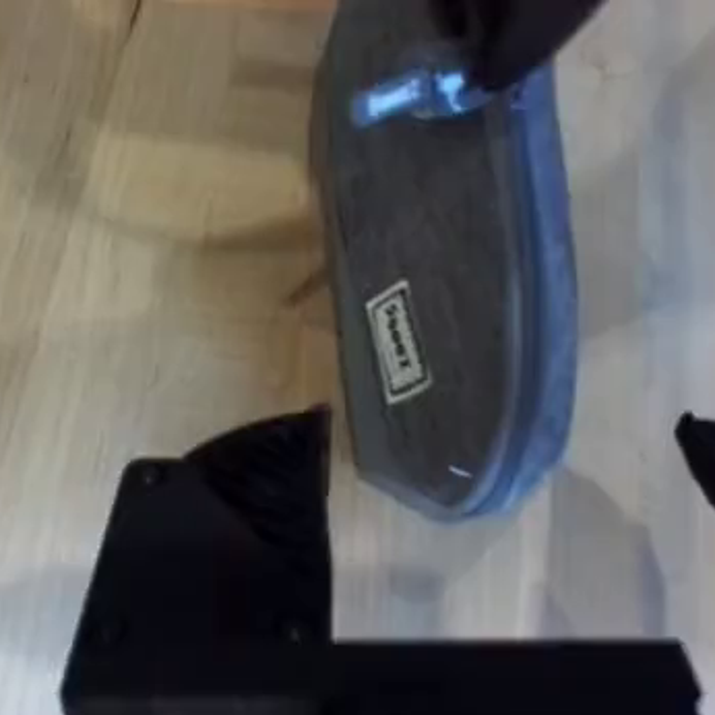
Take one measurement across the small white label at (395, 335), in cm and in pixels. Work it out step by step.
Real size ≈ 3.4 cm
Endpoints: (385, 291), (410, 398)
Apparent size = √((410 - 385)² + (398 - 291)²) = 110 px
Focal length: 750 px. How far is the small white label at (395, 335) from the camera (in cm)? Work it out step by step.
Depth = focal length · real size / apparent size = 750 · 3.4 / 110 = 23.2 cm
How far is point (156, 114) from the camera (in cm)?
31.2
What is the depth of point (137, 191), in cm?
30.0
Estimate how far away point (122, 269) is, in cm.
28.8
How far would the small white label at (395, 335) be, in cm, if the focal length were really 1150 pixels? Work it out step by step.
Depth = focal length · real size / apparent size = 1150 · 3.4 / 110 = 35.5 cm
